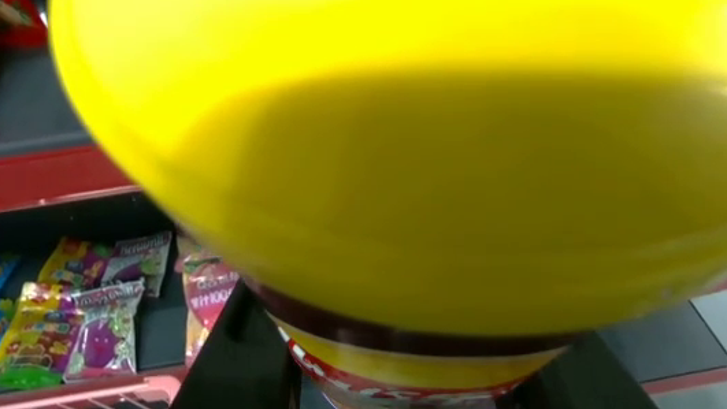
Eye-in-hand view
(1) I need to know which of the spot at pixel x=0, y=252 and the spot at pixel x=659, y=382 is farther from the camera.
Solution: the spot at pixel x=659, y=382
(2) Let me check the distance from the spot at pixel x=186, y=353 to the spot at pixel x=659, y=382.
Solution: 982 millimeters
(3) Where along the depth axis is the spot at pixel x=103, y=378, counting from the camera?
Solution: 599 millimeters
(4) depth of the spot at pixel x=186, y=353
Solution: 630 millimeters
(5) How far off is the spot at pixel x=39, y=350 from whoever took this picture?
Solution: 640 millimeters
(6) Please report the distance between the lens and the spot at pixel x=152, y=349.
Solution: 640 millimeters
